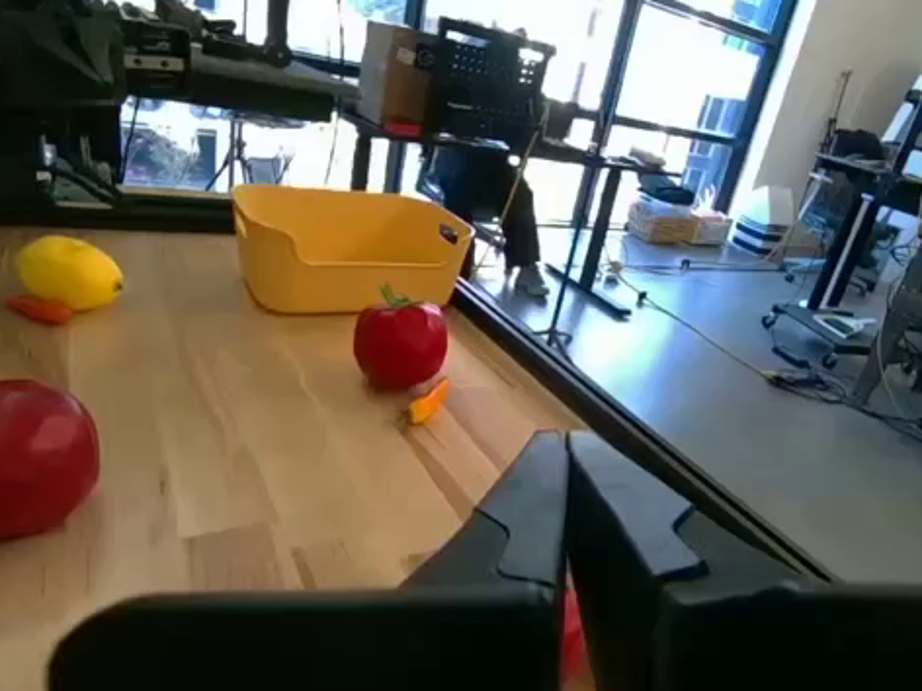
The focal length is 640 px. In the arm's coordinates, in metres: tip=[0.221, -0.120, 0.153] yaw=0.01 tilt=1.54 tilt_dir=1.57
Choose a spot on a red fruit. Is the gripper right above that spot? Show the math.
Red fruit: pixel (0, 447)
Going straight down, the gripper lands: below the image
Error right in the image ~ -0.194 m
Error up in the image ~ 0.123 m
Image right, in the arm's axes = (cos(yaw), sin(yaw)) = (cos(0.01), sin(0.01)) = (1.000, 0.010)
Image up, in the arm's axes = (-sin(yaw), cos(yaw)) = (-0.010, 1.000)
Move = error right * image right + error up * image up = -0.194 * (1.000, 0.010) + 0.123 * (-0.010, 1.000) = (-0.195, 0.121) m
Target = tip + move = (0.221, -0.120) + (-0.195, 0.121) = (0.026, 0.001) m
Distance to move = sqrt((-0.195)**2 + 0.121**2) = 0.229 m
Lined up (within 0.02 m)? 0.229 >= 0.02, so no
